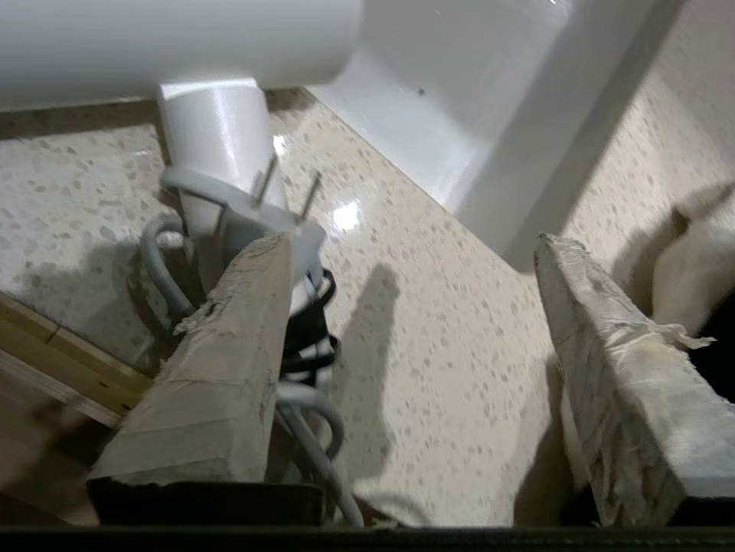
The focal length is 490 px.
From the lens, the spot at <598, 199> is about 28.1 cm away.
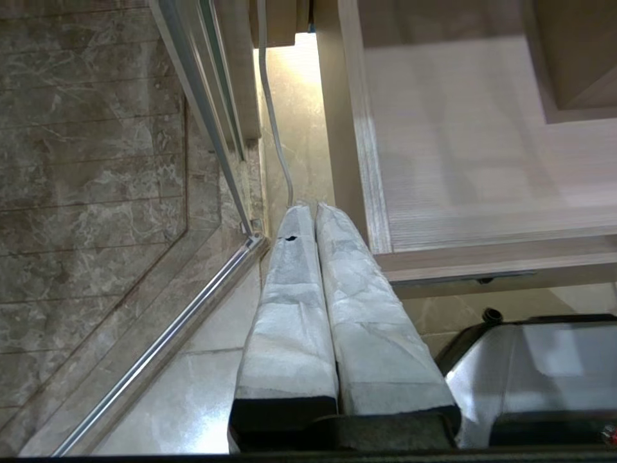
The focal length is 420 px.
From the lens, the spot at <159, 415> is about 58.2 cm away.
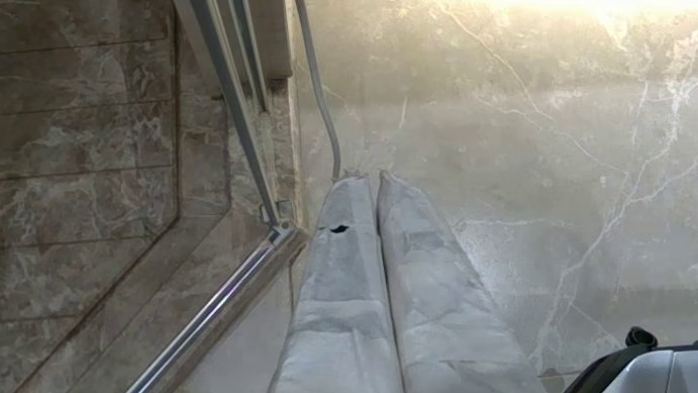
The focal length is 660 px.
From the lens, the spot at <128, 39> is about 73.4 cm away.
